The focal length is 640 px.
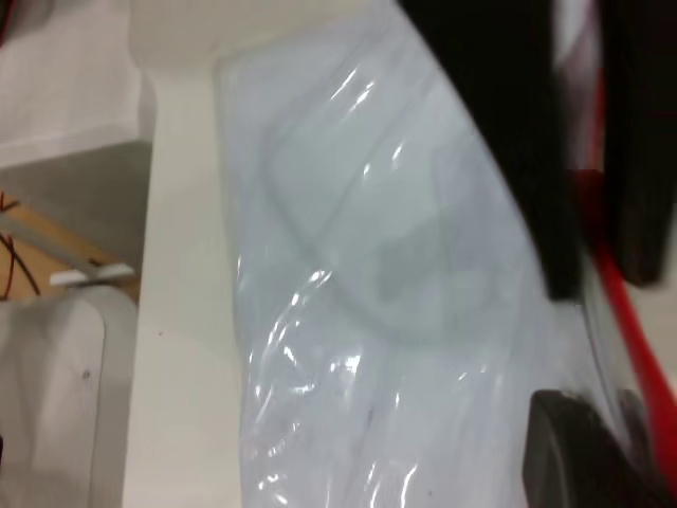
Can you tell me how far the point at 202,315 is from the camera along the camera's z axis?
323 mm

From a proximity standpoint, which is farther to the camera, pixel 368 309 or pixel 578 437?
pixel 368 309

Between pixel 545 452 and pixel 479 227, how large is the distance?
205 mm

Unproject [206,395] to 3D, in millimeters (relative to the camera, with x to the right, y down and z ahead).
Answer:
(-60, 65, 307)

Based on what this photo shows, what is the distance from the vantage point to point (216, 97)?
37.0 centimetres

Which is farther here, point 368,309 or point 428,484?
point 368,309

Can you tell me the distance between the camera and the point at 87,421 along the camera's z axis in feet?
2.359

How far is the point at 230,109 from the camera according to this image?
36.4 cm

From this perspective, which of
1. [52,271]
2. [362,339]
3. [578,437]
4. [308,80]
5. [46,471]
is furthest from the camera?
[52,271]

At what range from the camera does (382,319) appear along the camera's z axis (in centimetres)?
31.1

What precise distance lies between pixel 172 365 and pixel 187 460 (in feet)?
0.154

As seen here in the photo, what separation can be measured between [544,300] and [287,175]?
0.508 feet

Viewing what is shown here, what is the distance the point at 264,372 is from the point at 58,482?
0.496m

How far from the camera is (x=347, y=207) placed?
34.2 cm

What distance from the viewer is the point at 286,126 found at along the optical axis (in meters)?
0.357

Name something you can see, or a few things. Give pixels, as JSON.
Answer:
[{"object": "red strip", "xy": [623, 307]}]

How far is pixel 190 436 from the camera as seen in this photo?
0.302 meters

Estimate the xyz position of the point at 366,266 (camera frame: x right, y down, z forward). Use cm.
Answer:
(1.7, 0.3, 32.5)
